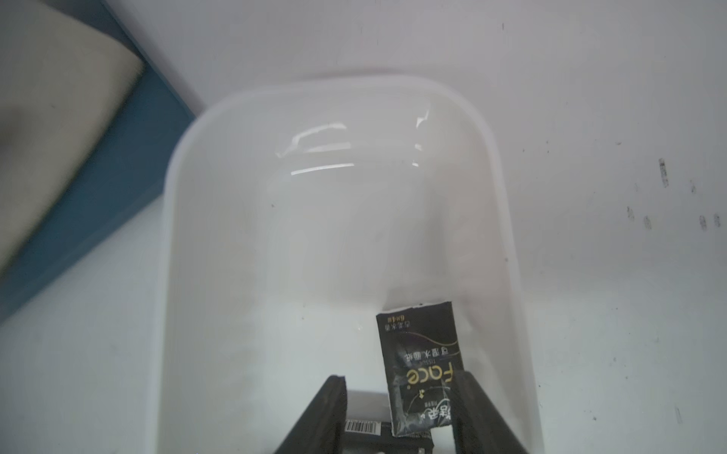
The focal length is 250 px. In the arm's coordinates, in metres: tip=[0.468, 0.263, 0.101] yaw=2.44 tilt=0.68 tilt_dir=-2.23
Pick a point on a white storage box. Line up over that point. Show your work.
White storage box: at (337, 215)
Spot straight below the gripper: (385, 350)
Error right in the picture ≈ -0.035 m
Error up in the picture ≈ 0.082 m
Picture right, in the arm's axes = (cos(yaw), sin(yaw)) = (cos(2.44), sin(2.44)) = (-0.764, 0.645)
Picture up, in the arm's axes = (-sin(yaw), cos(yaw)) = (-0.645, -0.764)
Move = error right × picture right + error up × picture up = -0.035 × (-0.764, 0.645) + 0.082 × (-0.645, -0.764) = (-0.026, -0.085) m
Target = tip + move = (0.468, 0.263) + (-0.026, -0.085) = (0.442, 0.178) m
Length of the move = √((-0.026)² + (-0.085)²) = 0.089 m
Lined up before moving (within 0.02 m)? 0.089 ≥ 0.02, so no
